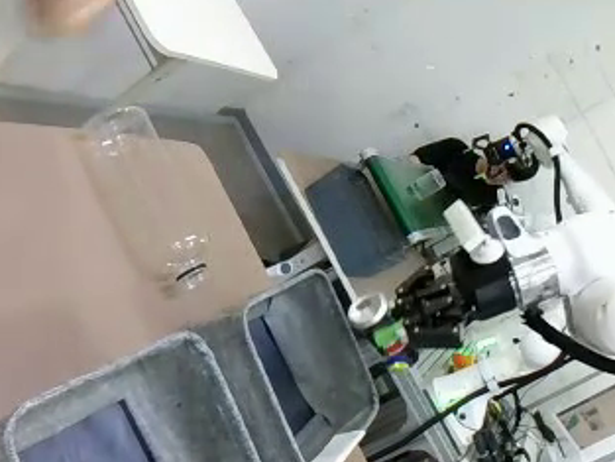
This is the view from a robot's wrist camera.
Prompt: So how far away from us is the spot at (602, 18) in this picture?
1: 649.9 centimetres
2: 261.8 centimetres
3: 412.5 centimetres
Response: 2

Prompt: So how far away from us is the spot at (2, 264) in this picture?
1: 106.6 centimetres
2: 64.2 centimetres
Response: 2

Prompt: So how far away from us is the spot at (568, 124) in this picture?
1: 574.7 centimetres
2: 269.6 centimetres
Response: 2

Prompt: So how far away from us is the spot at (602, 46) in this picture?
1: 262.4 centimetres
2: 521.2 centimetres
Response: 1

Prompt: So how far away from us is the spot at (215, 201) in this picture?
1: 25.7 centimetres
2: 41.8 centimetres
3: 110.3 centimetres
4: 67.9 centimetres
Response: 3

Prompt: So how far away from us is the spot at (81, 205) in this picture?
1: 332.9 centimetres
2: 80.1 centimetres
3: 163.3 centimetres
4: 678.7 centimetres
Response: 2

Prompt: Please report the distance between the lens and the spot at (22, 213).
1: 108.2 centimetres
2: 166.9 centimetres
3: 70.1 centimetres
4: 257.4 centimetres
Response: 3

